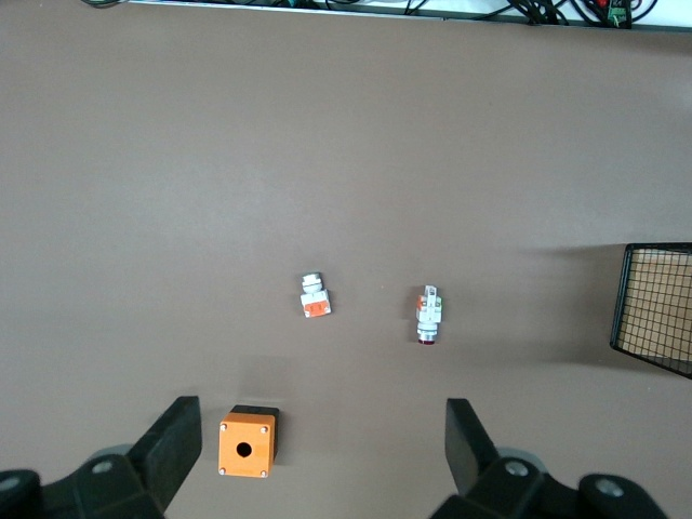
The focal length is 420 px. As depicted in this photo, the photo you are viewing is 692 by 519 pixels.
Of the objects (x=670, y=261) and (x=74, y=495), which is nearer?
(x=74, y=495)

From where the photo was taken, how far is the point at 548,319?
0.626m

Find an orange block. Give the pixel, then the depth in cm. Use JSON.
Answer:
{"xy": [315, 295], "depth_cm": 60.9}

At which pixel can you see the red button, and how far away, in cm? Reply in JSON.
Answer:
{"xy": [428, 316], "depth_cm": 59.3}

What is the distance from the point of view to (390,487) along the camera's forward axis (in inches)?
25.35

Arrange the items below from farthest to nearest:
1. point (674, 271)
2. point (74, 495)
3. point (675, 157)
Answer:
1. point (675, 157)
2. point (674, 271)
3. point (74, 495)

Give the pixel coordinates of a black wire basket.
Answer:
[655, 307]

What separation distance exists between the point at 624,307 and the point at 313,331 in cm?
46.3

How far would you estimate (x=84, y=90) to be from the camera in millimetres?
633

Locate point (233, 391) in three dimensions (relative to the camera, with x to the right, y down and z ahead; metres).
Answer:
(-0.180, 0.198, 0.647)

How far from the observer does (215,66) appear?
2.053ft

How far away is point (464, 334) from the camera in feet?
2.073

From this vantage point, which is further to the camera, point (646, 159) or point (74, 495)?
point (646, 159)

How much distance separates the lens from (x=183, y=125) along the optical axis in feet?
2.070

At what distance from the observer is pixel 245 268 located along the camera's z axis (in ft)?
2.093

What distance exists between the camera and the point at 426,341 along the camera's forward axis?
601 mm

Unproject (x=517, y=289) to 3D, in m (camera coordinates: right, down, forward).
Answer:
(0.252, 0.038, 0.626)

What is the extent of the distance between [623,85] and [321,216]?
0.482m

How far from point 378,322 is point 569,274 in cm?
29.3

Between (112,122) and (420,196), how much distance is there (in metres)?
0.480
